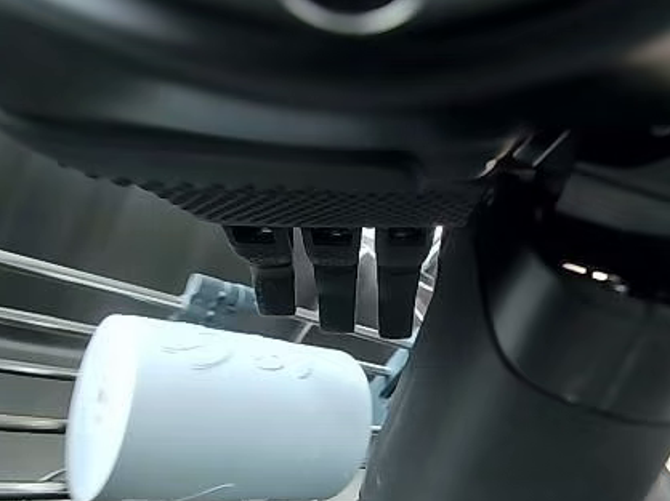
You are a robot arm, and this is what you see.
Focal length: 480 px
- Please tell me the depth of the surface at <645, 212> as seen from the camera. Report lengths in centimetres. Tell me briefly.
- Estimated at 5.4 cm.
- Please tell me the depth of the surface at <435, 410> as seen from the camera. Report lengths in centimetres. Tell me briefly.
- Estimated at 6.8 cm.
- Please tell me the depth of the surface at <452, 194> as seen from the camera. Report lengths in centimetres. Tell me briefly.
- Estimated at 6.8 cm.
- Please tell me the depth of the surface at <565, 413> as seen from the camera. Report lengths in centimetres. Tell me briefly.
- Estimated at 5.6 cm.
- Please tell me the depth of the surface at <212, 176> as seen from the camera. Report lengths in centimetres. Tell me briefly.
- Estimated at 6.3 cm.
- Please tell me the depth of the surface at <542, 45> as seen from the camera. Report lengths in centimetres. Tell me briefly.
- Estimated at 4.5 cm.
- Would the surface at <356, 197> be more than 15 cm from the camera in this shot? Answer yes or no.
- No.
